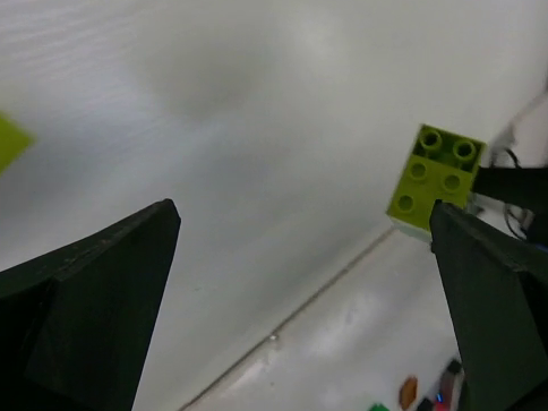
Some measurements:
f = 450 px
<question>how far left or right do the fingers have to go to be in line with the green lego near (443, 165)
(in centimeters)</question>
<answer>6.2 centimetres right.</answer>
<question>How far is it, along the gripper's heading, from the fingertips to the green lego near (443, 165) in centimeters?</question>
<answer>4.5 centimetres.</answer>
